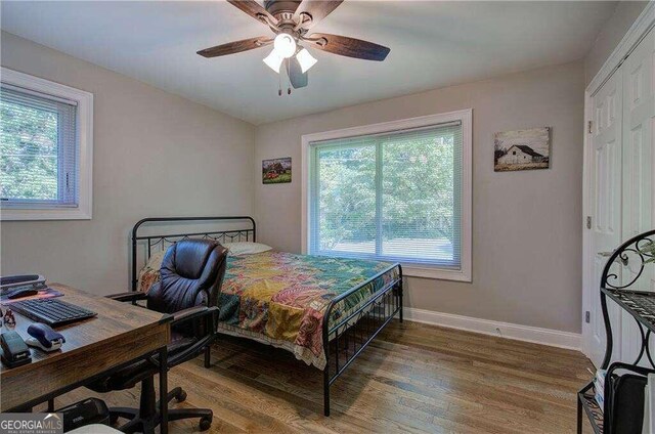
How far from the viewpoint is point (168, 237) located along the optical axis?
319 centimetres

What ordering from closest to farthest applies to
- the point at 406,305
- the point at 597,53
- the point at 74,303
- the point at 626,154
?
the point at 74,303
the point at 626,154
the point at 597,53
the point at 406,305

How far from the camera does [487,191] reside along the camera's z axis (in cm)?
286

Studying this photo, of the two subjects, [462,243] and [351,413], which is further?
[462,243]

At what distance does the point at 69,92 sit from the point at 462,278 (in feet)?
12.9

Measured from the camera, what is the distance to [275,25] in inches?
68.9

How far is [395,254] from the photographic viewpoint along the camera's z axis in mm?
3373

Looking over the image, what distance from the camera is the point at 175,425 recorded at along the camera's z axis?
65.9 inches

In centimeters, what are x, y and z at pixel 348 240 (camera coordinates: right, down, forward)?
(26, 29, 368)

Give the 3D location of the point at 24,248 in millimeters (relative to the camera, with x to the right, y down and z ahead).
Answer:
(-2293, 236, 2209)

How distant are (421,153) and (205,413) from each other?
2.95 meters

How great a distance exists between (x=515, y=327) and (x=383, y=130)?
2.39 m

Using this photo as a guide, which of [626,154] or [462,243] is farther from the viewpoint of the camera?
[462,243]

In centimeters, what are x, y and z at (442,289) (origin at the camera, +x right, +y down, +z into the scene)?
(121, 76, 306)

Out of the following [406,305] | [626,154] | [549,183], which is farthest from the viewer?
[406,305]

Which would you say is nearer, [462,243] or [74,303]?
[74,303]

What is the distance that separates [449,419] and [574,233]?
6.37 feet

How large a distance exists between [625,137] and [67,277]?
4.16 metres

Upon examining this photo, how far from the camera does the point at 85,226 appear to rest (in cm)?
254

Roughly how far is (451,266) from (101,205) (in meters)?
3.44

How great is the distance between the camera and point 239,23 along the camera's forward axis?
79.5 inches

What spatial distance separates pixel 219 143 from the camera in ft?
12.4

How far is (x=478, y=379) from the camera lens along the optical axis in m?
2.10
